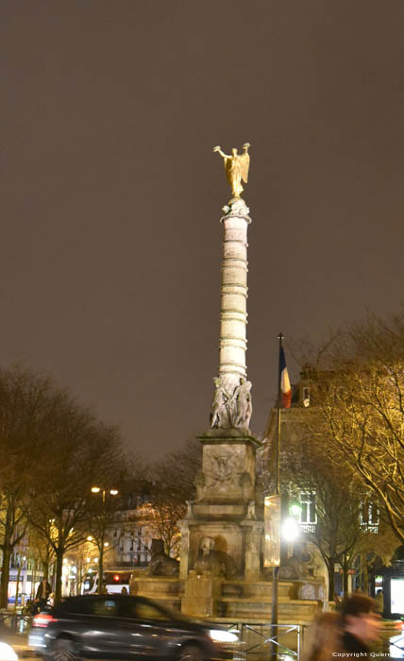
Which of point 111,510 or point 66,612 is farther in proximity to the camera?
point 111,510

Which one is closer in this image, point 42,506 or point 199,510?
point 199,510

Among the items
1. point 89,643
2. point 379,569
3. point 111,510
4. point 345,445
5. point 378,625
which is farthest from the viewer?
point 111,510

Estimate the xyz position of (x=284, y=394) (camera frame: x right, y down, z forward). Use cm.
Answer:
(290, 224, 2953)

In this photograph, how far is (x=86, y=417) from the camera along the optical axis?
49.8 metres

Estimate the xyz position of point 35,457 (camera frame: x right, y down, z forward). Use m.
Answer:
(-8.11, 6.18, 40.91)

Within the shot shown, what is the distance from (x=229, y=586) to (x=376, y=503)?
341 inches

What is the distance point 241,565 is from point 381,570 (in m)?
14.5

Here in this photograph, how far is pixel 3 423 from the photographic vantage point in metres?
41.1

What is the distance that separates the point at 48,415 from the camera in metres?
44.0

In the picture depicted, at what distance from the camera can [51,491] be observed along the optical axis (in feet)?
149

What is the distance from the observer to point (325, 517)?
49.0 m

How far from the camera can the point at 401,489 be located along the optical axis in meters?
26.6

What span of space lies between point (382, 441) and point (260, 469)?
41.1 meters

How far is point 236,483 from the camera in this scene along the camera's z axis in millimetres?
32562

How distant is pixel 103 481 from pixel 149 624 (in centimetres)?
3617

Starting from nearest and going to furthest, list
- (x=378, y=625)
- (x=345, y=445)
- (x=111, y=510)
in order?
(x=378, y=625) < (x=345, y=445) < (x=111, y=510)

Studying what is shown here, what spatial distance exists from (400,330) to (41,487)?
22722mm

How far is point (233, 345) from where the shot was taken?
116 feet

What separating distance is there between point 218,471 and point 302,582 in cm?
540

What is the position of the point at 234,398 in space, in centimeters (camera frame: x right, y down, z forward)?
(132, 277, 3400)

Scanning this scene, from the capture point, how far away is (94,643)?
15375mm

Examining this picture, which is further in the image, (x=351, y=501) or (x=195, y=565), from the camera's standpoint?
(x=351, y=501)
